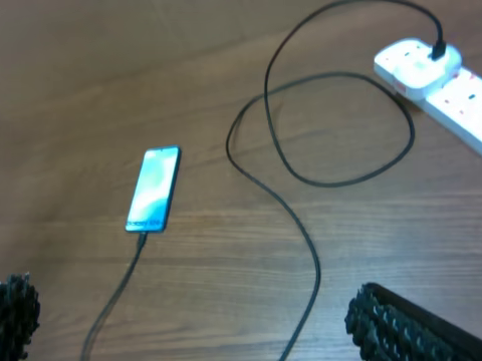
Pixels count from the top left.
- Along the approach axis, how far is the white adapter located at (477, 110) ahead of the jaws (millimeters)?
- approximately 305 millimeters
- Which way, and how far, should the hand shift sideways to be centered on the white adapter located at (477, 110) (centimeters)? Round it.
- right 32 centimeters
